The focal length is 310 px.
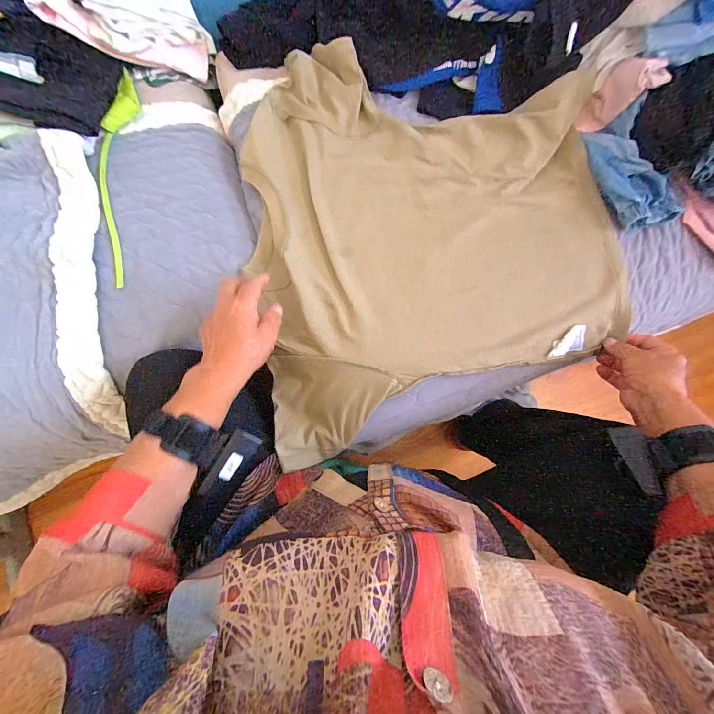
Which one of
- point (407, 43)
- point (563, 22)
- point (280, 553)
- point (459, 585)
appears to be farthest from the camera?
point (407, 43)

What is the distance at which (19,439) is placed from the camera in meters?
0.419

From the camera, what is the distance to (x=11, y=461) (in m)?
0.466

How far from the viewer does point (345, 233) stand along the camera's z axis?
426 millimetres

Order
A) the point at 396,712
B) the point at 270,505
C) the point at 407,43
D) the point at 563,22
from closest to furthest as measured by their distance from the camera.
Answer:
the point at 396,712
the point at 270,505
the point at 563,22
the point at 407,43

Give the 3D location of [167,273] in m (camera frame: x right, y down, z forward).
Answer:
(-0.251, -0.111, 0.416)

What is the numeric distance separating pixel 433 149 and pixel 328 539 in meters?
0.502

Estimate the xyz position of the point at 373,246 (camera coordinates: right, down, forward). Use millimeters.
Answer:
(22, -150, 426)

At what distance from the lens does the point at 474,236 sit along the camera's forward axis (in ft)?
1.438

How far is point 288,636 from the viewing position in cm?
17.0

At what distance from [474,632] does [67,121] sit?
700 millimetres

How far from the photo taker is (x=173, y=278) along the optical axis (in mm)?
414

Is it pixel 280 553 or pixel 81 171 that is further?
pixel 81 171

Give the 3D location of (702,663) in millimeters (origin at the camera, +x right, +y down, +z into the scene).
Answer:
(191, 170, 174)

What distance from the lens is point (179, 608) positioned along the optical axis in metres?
0.188

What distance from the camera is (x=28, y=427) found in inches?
15.77

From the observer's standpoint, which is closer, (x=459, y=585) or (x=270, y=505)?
(x=459, y=585)

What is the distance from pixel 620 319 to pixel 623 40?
39.4cm

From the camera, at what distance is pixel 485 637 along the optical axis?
160 millimetres

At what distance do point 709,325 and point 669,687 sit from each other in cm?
135.0

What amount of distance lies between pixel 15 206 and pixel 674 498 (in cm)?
83.9

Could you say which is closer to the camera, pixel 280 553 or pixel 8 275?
pixel 280 553

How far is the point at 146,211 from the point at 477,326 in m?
0.474
